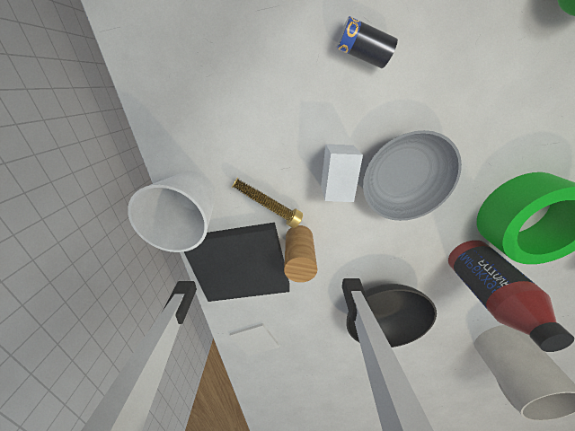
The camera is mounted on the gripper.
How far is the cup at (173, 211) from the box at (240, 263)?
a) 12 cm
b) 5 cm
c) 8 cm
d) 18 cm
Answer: a)
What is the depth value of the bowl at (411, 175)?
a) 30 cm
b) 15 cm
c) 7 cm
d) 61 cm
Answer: a)
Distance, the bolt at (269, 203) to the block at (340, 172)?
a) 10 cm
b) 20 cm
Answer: a)
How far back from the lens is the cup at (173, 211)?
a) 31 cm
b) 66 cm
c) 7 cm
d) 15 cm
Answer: a)
